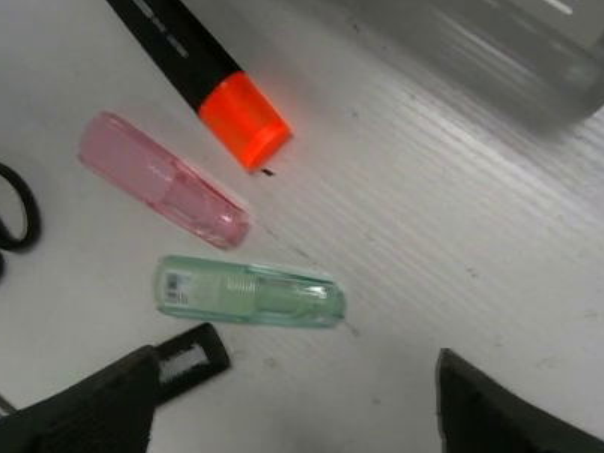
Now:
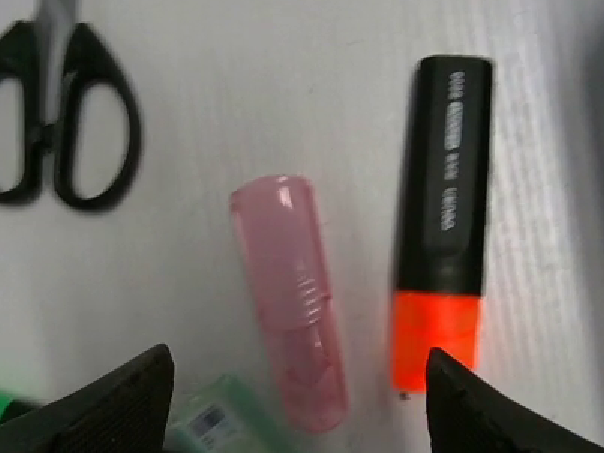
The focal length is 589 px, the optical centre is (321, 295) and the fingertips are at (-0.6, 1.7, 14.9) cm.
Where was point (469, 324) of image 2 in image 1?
[247, 88]
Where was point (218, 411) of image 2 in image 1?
[171, 275]
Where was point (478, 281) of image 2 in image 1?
[230, 59]
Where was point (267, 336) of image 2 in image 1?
[164, 212]
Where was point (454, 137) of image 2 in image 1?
[146, 8]
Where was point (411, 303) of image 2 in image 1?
[209, 111]
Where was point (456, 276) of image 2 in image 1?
[215, 70]
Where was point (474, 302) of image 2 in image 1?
[238, 74]
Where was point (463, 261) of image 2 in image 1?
[210, 59]
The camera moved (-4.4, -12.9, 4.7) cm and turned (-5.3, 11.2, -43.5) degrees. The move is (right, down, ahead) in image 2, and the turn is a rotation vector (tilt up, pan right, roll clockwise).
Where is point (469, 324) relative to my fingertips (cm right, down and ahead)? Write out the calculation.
Same point in image 1: (247, 88)
Lens distortion: small
Without the rotation = (247, 88) rotated by (5.3, -11.2, 43.5) degrees = (328, -11)
Disparity in y = -11 - 324 = -335 px
Pixels from centre = -11 - 295 = -306 px
Depth = (focal length * move down - pixels from centre * move ahead) / disparity = (589 * (-12.9) - (-306) * 4.7) / (-335) = (-7598.1 - (-1438.2)) / (-335) = -6159.9 / (-335) = 18.4 cm
Right of the camera = (x - centre x) * depth / focal length = (469 - 321) * 18.4 / 589 = 4.6 cm
Down from the camera = (y - centre y) * depth / focal length = (324 - 295) * 18.4 / 589 = 0.9 cm
Offset = (right, down, depth) - fingertips = (4.6, 0.9, 18.4) - (-0.6, 1.7, 14.9) = (5.2, -0.8, 3.5) cm
Between the fingers? no
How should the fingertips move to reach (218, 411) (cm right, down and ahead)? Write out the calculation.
Same point in image 1: (171, 275)
Lens distortion: small
Without the rotation = (171, 275) rotated by (5.3, -11.2, 43.5) degrees = (130, 72)
Disparity in y = 72 - 411 = -339 px
Pixels from centre = 72 - 295 = -223 px
Depth = (focal length * move down - pixels from centre * move ahead) / disparity = (589 * (-12.9) - (-223) * 4.7) / (-339) = (-7598.1 - (-1048.1)) / (-339) = -6550 / (-339) = 19.3 cm
Right of the camera = (x - centre x) * depth / focal length = (218 - 321) * 19.3 / 589 = -3.4 cm
Down from the camera = (y - centre y) * depth / focal length = (411 - 295) * 19.3 / 589 = 3.8 cm
Offset = (right, down, depth) - fingertips = (-3.4, 3.8, 19.3) - (-0.6, 1.7, 14.9) = (-2.8, 2.1, 4.4) cm
Between the fingers? no
